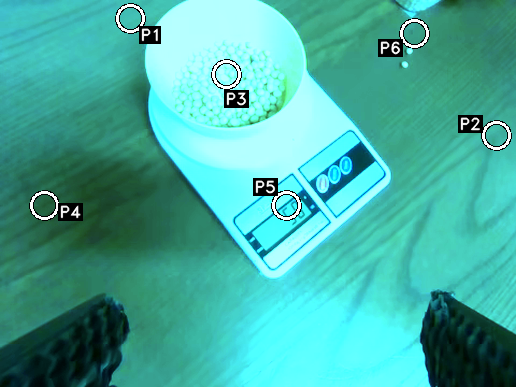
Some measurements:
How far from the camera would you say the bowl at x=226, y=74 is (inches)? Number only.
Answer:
11.7
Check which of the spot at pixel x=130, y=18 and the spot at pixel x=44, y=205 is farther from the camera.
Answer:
spot at pixel x=130, y=18
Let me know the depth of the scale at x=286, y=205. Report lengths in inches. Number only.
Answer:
11.7
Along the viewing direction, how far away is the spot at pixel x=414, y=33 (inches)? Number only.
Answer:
15.3
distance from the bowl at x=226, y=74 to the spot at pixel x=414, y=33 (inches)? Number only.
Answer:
9.5
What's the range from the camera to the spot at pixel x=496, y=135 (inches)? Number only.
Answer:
14.0
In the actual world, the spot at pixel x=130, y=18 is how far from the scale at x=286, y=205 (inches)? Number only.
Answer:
10.1
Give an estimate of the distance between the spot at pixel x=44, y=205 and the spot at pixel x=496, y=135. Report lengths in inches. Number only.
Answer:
17.4
